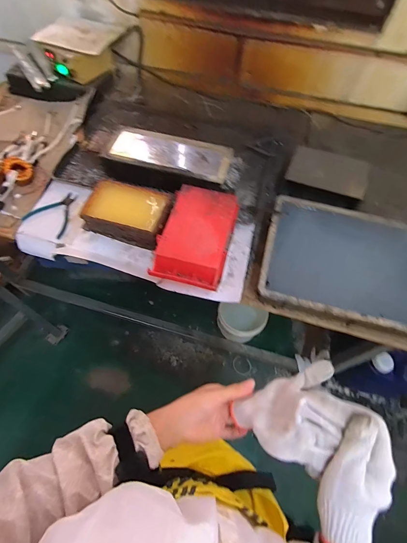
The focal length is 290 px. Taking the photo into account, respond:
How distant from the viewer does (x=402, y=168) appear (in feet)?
2.930

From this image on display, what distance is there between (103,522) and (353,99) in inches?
50.61

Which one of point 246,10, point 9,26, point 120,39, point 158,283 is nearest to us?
point 158,283

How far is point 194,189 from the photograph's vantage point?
68.6 centimetres

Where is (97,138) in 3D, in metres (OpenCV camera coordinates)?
(-0.311, -0.392, 0.848)

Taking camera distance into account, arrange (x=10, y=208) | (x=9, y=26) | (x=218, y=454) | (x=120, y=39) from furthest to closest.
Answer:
(x=9, y=26)
(x=120, y=39)
(x=10, y=208)
(x=218, y=454)

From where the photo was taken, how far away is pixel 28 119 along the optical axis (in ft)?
3.247

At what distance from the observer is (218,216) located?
648 millimetres

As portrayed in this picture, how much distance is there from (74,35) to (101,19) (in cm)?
12.3

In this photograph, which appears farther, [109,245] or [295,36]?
[295,36]

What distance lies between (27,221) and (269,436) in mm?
777

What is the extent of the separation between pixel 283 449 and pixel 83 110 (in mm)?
1050

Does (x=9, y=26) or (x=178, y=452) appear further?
(x=9, y=26)

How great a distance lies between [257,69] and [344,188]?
58.2cm

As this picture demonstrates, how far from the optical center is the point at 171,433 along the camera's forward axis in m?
0.372

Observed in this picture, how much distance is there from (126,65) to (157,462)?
1304mm

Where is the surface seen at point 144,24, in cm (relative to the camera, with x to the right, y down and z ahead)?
(-20.2, -84.8, 99.1)

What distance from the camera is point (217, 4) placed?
922 mm

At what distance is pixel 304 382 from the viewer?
0.372 meters

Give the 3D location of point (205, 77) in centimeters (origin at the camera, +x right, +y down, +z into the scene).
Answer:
(0.8, -71.4, 106.1)

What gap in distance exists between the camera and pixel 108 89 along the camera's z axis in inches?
41.54

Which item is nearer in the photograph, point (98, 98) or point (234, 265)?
point (234, 265)

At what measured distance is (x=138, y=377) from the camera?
138.4 cm
